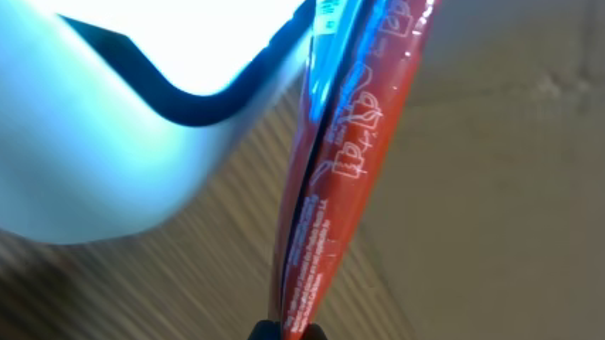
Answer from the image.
The camera sees point (91, 87) at a depth of 0.077 meters.
From where the picture was taken, the white barcode scanner located at (30, 109) is about 0.077 meters away.
Measured in 3D, the distance from point (91, 87) to the white barcode scanner located at (30, 109) is 0.011 meters.
